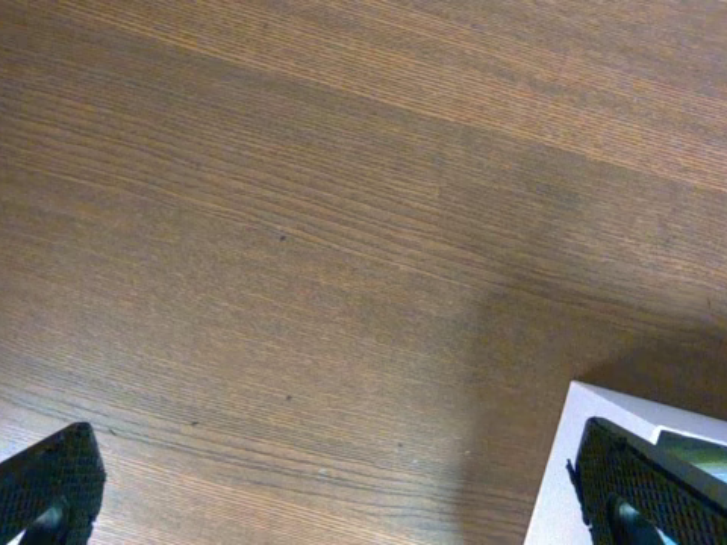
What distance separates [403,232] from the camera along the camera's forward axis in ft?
1.106

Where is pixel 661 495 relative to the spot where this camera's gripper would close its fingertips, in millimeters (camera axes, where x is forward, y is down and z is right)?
(-23, -2, 48)

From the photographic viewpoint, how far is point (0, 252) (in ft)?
1.087

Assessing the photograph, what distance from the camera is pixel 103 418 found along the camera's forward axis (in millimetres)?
334

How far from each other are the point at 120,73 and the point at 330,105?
0.148 metres

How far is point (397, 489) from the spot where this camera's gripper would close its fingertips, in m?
0.272

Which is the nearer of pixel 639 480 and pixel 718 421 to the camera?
pixel 639 480

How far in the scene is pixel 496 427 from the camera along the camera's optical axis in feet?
1.116

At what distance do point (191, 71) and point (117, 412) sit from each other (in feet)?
0.793

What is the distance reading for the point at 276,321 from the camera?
336mm

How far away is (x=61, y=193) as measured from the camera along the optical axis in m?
0.332

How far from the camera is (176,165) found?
33.3 cm

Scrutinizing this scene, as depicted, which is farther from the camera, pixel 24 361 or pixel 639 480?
pixel 24 361

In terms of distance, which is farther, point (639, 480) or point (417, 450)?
point (417, 450)

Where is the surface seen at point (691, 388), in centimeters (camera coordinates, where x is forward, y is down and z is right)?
(34.3, 7.9, 22.4)

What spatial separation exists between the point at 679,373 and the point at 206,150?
35.8 centimetres

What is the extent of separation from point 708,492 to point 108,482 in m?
0.369

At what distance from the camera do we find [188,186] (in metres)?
0.334

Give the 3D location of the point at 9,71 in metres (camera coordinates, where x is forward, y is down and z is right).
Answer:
(0.330, -0.140, -0.246)

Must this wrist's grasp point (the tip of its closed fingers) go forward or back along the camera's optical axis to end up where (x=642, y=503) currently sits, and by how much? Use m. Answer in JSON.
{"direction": "back", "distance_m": 0.018}

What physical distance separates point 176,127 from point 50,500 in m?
0.300

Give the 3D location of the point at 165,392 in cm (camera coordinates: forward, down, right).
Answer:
(33.5, 8.3, -13.7)

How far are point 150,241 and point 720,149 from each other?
15.54 inches

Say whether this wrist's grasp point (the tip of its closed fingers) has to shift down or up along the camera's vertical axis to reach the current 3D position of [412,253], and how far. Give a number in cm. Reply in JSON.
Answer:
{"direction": "up", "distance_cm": 4.7}

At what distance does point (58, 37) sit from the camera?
33.0 centimetres
